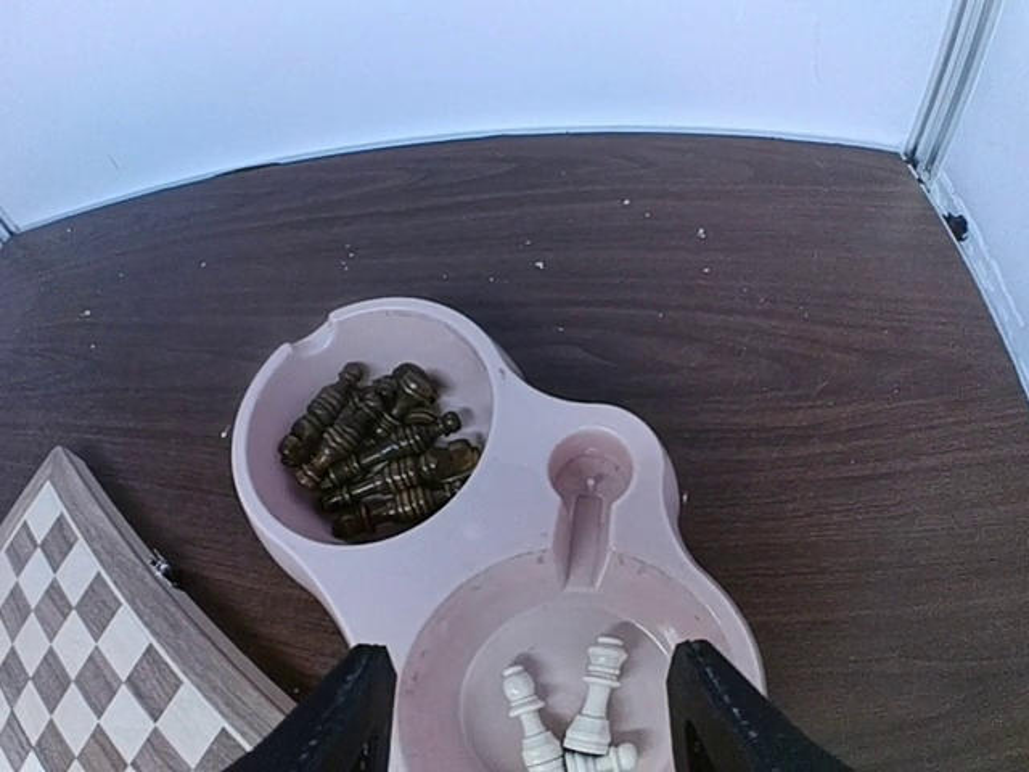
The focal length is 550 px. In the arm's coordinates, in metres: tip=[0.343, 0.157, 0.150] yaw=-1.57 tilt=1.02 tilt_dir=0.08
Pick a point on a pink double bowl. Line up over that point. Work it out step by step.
Pink double bowl: at (555, 550)
Going straight down, the gripper lands at: (571, 693)
Gap right in the image ≈ -0.002 m
Gap up in the image ≈ 0.053 m
Image right, in the arm's axes = (cos(yaw), sin(yaw)) = (cos(-1.57), sin(-1.57)) = (0.001, -1.000)
Image up, in the arm's axes = (-sin(yaw), cos(yaw)) = (1.000, 0.001)
Move = gap right · image right + gap up · image up = -0.002 · (0.001, -1.000) + 0.053 · (1.000, 0.001) = (0.053, 0.002) m
Target = tip + move = (0.343, 0.157) + (0.053, 0.002) = (0.396, 0.159) m
Distance to move = √(0.053² + 0.002²) = 0.053 m
Already lined up (within 0.02 m)? 0.053 ≥ 0.02, so no
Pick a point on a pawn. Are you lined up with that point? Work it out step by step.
Pawn: at (541, 748)
Going straight down, the gripper lands at: (571, 693)
Gap right in the image ≈ -0.011 m
Gap up in the image ≈ -0.023 m
Image right, in the arm's axes = (cos(yaw), sin(yaw)) = (cos(-1.57), sin(-1.57)) = (0.001, -1.000)
Image up, in the arm's axes = (-sin(yaw), cos(yaw)) = (1.000, 0.001)
Move = gap right · image right + gap up · image up = -0.011 · (0.001, -1.000) + (-0.023) · (1.000, 0.001) = (-0.023, 0.011) m
Target = tip + move = (0.343, 0.157) + (-0.023, 0.011) = (0.320, 0.168) m
Distance to move = √((-0.023)² + 0.011²) = 0.025 m
Lined up (within 0.02 m)? 0.025 ≥ 0.02, so no
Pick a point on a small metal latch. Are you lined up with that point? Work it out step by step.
Small metal latch: at (158, 563)
Going straight down, the gripper lands at: (571, 693)
Gap right in the image ≈ -0.219 m
Gap up in the image ≈ 0.049 m
Image right, in the arm's axes = (cos(yaw), sin(yaw)) = (cos(-1.57), sin(-1.57)) = (0.001, -1.000)
Image up, in the arm's axes = (-sin(yaw), cos(yaw)) = (1.000, 0.001)
Move = gap right · image right + gap up · image up = -0.219 · (0.001, -1.000) + 0.049 · (1.000, 0.001) = (0.049, 0.219) m
Target = tip + move = (0.343, 0.157) + (0.049, 0.219) = (0.392, 0.376) m
Distance to move = √(0.049² + 0.219²) = 0.224 m
Lined up (within 0.02 m)? 0.224 ≥ 0.02, so no
